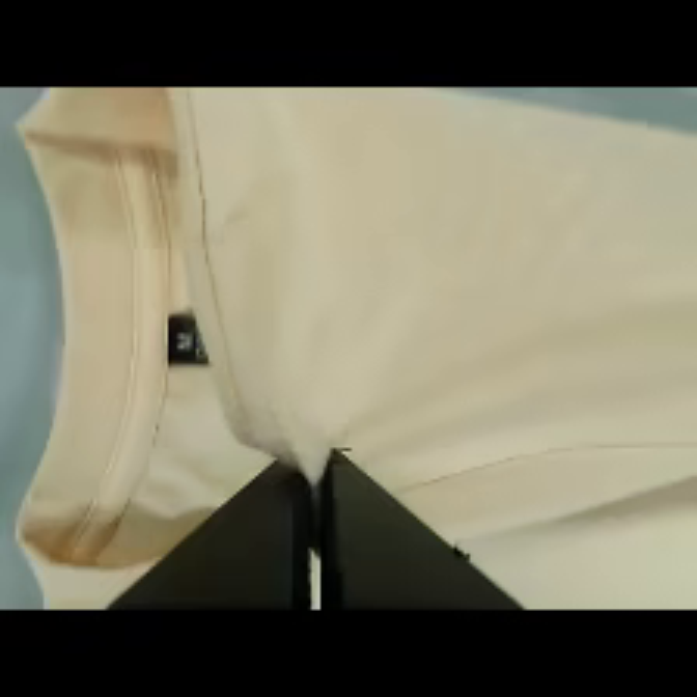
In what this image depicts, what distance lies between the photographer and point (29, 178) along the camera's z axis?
21.0 cm

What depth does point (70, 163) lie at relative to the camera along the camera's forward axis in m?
0.211

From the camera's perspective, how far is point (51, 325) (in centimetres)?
22.1
